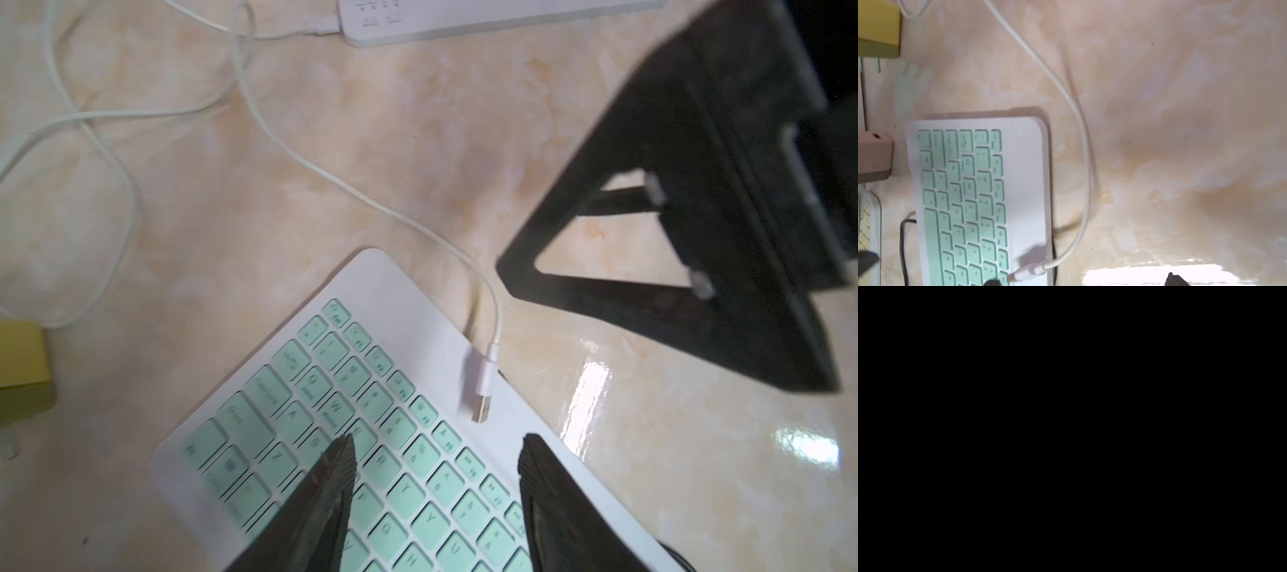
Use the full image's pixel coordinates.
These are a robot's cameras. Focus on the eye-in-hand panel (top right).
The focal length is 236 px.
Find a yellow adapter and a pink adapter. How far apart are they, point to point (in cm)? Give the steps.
Yellow adapter: at (863, 24), depth ≈ 20.0 cm
Pink adapter: at (861, 157), depth ≈ 23.4 cm
Offset in the image plane ≈ 11.0 cm
Depth offset = 23.4 - 20.0 = 3.4 cm
Distance = sqrt(offset in the image plane^2 + depth offset^2) = sqrt(11.0^2 + 3.4^2) = 11.5 cm
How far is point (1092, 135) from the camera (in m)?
0.145
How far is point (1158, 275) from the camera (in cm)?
13.6
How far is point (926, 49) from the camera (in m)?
0.213
